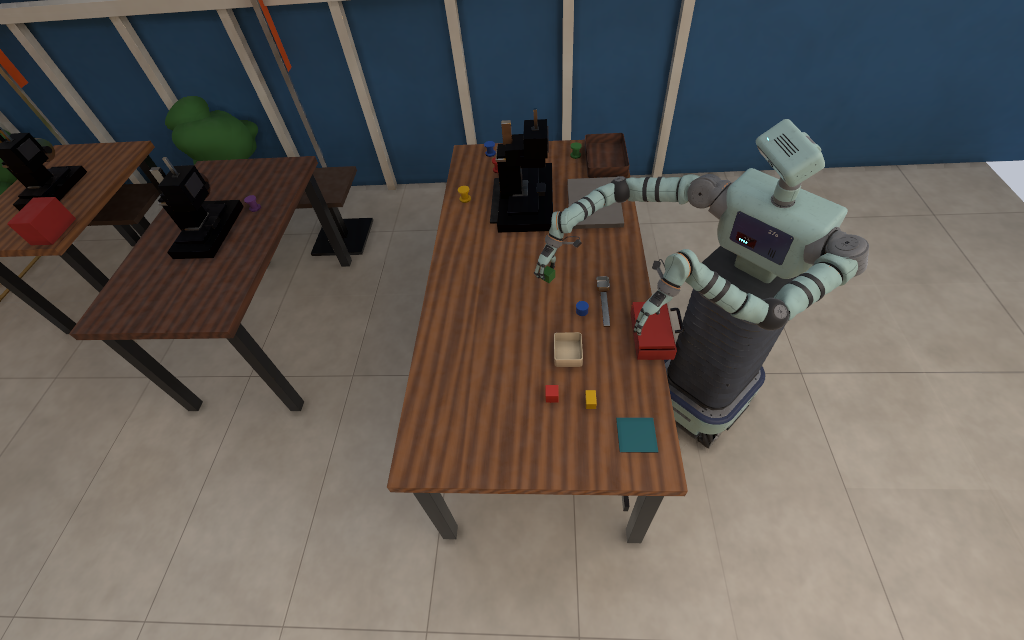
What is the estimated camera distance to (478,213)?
2.341m

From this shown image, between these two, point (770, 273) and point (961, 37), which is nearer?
point (770, 273)

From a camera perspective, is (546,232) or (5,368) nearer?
(546,232)

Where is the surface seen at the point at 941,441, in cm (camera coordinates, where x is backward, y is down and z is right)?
(-228.9, 56.4, 199.2)

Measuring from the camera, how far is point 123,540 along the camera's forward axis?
2.279 meters

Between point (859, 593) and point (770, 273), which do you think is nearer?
point (770, 273)

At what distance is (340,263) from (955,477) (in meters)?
3.468

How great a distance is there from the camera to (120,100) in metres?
3.391

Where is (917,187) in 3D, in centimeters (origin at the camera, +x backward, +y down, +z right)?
(-338.9, -91.0, 278.5)

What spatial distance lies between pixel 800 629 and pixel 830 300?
1.770 meters

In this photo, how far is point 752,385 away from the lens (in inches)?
89.20

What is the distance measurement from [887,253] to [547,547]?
272.0cm

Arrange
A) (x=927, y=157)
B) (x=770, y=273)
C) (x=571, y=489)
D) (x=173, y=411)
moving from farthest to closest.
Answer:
(x=927, y=157) > (x=173, y=411) > (x=770, y=273) > (x=571, y=489)

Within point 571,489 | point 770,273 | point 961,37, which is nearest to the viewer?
point 571,489

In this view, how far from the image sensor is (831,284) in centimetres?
137.8

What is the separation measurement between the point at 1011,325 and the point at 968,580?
1510mm

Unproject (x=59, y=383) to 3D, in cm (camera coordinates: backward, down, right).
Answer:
(-287.4, 37.0, -263.5)

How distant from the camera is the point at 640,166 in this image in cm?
364.0

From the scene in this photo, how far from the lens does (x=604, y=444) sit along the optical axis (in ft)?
5.180

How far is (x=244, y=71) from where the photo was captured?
320.1cm

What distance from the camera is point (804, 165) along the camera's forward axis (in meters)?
1.297

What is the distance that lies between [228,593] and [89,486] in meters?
1.019

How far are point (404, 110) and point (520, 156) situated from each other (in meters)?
1.638
